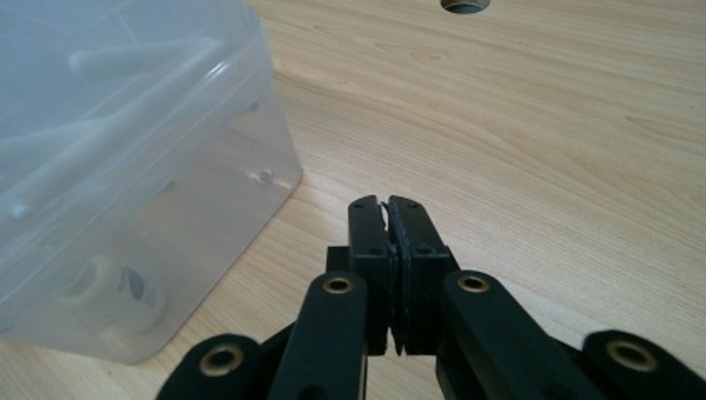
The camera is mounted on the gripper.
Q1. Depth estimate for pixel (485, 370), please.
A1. 52 mm

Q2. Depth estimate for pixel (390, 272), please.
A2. 81 mm

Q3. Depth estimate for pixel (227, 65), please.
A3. 170 mm

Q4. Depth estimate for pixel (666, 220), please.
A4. 217 mm

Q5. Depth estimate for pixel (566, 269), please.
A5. 208 mm

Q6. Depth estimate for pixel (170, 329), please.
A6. 210 mm

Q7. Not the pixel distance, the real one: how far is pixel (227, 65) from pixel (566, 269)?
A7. 214 mm

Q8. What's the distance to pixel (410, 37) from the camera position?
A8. 348 mm

